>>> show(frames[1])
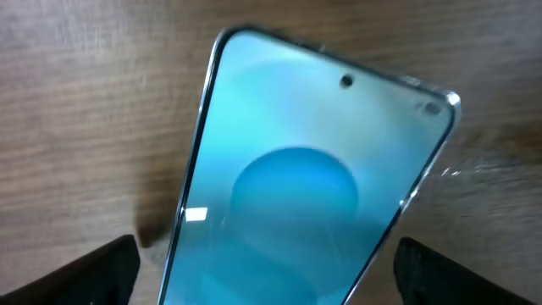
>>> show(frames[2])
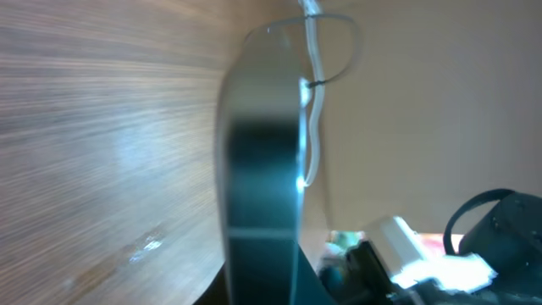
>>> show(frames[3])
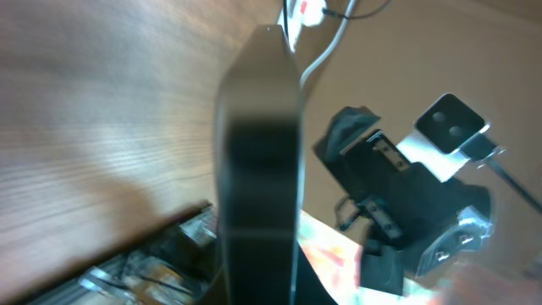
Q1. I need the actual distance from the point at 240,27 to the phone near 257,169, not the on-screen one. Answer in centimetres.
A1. 39.1

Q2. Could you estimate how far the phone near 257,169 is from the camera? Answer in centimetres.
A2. 4.9

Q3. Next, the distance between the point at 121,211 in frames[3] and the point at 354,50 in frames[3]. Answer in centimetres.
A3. 76.2

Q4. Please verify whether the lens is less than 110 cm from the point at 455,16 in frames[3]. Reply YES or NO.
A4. YES.

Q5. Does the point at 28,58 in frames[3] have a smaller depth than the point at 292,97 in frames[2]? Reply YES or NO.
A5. NO.

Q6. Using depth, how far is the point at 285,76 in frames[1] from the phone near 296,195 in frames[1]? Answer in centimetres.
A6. 3.7

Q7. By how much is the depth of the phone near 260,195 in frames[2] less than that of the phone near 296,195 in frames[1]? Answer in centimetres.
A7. 3.7

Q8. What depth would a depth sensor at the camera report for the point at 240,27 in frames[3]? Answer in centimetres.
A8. 39.1

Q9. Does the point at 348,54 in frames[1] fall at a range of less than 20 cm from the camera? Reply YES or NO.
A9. YES.

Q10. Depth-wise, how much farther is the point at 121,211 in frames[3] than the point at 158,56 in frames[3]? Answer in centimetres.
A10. 9.2

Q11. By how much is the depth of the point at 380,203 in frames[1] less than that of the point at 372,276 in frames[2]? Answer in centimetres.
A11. 11.9

